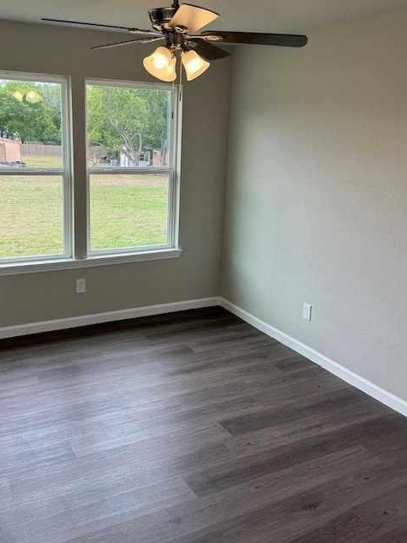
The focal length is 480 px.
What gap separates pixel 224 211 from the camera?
4737mm

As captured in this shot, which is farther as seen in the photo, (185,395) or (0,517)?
(185,395)

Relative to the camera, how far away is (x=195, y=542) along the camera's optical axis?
212 centimetres

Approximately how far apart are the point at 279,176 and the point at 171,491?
8.31ft

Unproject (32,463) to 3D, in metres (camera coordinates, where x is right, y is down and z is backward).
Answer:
(-0.88, 0.99, -2.54)

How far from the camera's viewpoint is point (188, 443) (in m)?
2.76

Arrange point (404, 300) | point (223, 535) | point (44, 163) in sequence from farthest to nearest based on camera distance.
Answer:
1. point (44, 163)
2. point (404, 300)
3. point (223, 535)

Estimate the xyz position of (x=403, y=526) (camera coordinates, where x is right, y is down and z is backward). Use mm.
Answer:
(885, 1127, -2274)

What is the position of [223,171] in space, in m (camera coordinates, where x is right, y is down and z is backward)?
(0.19, -0.96, -4.63)

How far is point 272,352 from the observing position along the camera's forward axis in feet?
13.0

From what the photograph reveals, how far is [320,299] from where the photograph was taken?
3.71 meters

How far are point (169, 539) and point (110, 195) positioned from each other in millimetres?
2814

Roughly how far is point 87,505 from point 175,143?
121 inches

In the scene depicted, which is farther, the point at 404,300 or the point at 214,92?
the point at 214,92

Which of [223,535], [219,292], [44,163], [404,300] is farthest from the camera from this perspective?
[219,292]

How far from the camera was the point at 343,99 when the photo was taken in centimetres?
332

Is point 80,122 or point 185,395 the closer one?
point 185,395

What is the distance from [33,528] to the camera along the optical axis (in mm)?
2136

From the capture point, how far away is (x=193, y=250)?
4692 mm

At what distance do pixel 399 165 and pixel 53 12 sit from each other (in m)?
2.43

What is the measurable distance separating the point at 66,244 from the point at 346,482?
278 cm

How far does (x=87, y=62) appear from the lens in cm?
377

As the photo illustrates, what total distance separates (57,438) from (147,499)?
698 millimetres
